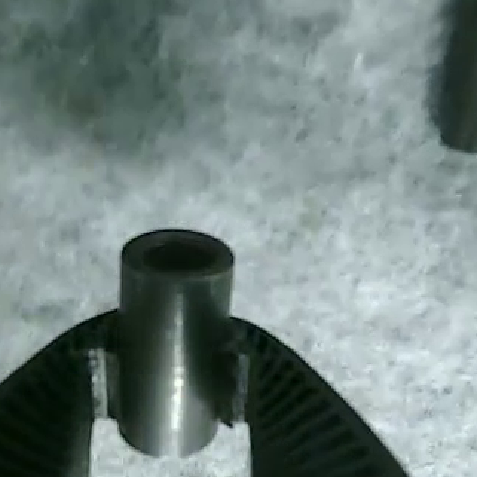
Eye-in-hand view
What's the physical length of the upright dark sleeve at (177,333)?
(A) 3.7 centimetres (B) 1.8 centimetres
(A) 3.7 centimetres
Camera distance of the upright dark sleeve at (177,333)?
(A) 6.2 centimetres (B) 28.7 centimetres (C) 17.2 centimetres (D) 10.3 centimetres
(D) 10.3 centimetres
